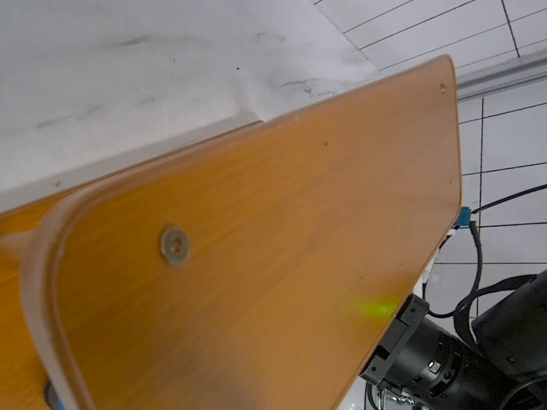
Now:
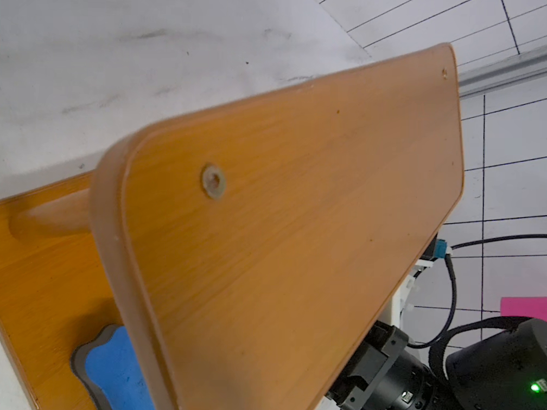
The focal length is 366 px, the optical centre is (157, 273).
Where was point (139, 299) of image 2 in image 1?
[79, 396]
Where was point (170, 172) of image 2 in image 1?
[119, 243]
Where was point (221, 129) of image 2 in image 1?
[184, 183]
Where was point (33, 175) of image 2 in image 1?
[4, 195]
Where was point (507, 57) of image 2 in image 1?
[507, 60]
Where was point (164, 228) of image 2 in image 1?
[111, 309]
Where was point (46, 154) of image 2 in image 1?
[18, 173]
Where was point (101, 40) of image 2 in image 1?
[79, 49]
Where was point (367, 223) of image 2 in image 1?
[356, 260]
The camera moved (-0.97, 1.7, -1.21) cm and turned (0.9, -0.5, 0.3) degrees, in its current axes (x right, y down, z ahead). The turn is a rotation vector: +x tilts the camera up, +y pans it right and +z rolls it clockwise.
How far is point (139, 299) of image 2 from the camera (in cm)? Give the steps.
Match in image 1: (79, 396)
Lens distortion: small, but non-square pixels can throw off triangulation
Depth by eye ≈ 7.9 cm
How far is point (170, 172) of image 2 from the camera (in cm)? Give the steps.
Match in image 1: (119, 243)
Lens distortion: small, but non-square pixels can throw off triangulation
Depth by eye ≈ 8.3 cm
